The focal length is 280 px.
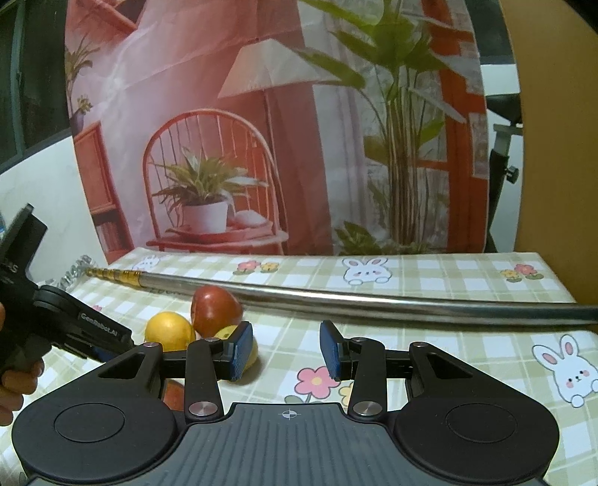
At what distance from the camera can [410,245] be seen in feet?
2.022

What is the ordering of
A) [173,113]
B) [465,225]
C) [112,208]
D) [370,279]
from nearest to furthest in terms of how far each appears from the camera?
[370,279] < [465,225] < [173,113] < [112,208]

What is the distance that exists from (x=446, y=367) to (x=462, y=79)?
624 millimetres

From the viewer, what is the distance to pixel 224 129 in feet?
1.980

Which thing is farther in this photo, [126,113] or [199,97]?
[126,113]

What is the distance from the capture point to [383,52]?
17.18 inches

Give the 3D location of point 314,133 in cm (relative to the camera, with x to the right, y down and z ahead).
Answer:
(5.8, -27.9, 56.5)

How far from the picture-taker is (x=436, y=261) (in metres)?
0.399

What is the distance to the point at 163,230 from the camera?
790mm

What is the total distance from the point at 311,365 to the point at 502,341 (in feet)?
0.675

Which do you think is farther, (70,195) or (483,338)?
(70,195)

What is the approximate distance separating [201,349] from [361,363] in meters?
0.055

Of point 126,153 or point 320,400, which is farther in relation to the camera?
point 126,153

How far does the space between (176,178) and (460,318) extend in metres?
0.716

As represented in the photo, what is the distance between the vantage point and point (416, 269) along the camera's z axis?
38.8 centimetres

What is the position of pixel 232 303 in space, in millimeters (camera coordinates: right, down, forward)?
(-62, 46, 305)

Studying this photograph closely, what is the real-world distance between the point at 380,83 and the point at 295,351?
0.536m

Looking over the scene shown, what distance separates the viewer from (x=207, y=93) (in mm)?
567

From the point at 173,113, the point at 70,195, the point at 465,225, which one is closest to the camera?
the point at 465,225

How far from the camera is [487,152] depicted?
1.533ft

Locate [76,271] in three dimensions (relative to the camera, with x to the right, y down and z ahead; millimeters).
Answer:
(-549, 24, 576)

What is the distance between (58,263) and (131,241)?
787 mm

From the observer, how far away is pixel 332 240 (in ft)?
2.219
